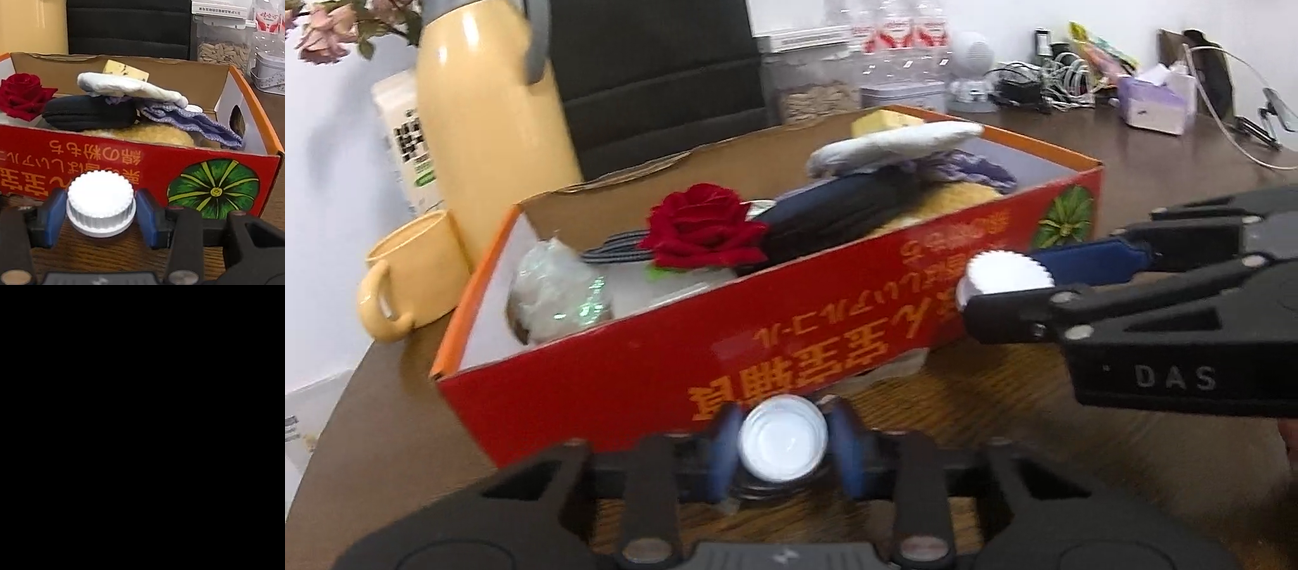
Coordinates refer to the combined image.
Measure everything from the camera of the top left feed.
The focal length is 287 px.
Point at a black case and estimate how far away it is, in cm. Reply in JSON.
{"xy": [89, 113], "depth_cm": 20.6}
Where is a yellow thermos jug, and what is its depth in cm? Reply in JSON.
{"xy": [29, 0], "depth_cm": 43.5}
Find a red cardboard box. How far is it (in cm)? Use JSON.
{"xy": [31, 153], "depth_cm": 19.2}
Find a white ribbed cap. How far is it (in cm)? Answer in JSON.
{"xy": [101, 207], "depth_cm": 13.6}
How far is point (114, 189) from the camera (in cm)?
14.5
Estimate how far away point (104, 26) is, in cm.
55.4
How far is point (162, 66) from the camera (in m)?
0.36
